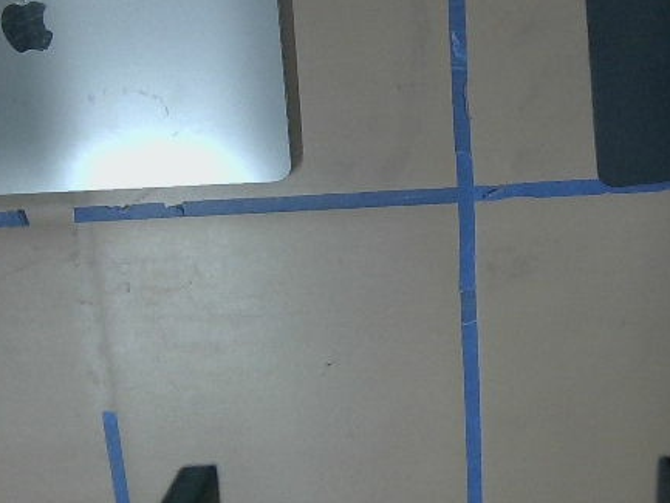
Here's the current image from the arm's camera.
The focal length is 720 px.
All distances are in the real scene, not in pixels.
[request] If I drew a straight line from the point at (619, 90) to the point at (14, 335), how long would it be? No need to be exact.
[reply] 42 centimetres
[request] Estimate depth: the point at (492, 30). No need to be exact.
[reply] 41 centimetres
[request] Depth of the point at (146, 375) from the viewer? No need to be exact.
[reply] 50 centimetres
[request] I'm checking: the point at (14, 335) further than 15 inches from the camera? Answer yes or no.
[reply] yes
